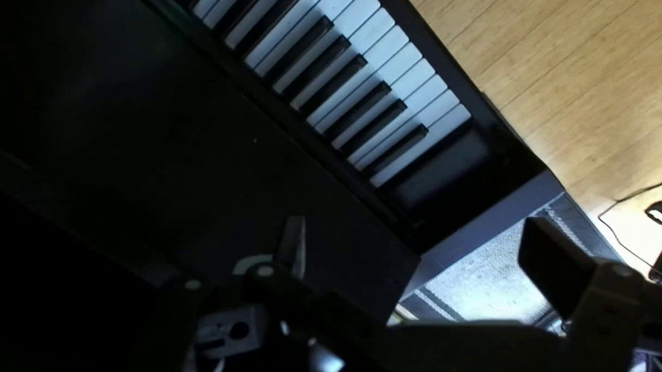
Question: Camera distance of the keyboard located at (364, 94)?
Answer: Somewhere near 459mm.

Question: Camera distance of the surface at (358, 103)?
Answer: Somewhere near 463mm.

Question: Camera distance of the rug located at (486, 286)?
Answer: Somewhere near 1147mm.

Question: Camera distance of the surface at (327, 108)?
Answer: Somewhere near 466mm.

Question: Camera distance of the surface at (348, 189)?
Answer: Somewhere near 468mm.

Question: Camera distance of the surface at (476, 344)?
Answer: Somewhere near 89mm.

